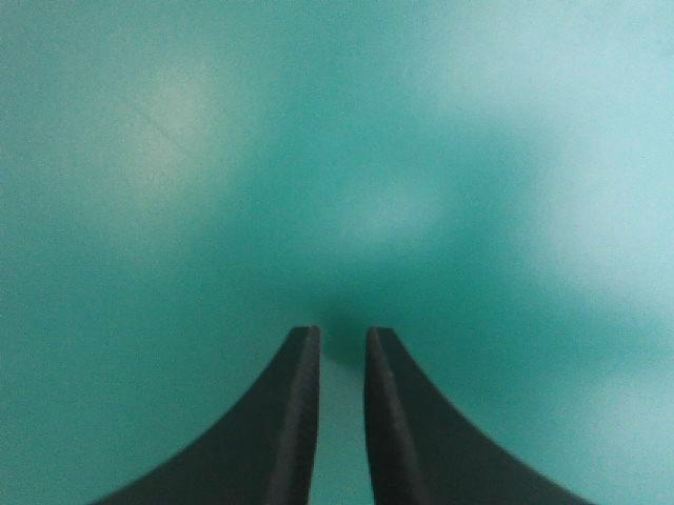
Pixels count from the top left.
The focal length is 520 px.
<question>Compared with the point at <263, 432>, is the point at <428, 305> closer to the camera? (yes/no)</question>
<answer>No.</answer>
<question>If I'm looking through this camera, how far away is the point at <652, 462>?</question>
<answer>12.0 centimeters.</answer>
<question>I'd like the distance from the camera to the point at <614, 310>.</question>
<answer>11.8 centimeters.</answer>
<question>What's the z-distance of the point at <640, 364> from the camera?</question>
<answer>11.9 centimeters.</answer>
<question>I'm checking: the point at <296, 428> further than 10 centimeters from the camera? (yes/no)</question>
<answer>No.</answer>
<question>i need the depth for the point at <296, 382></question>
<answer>9.2 centimeters.</answer>
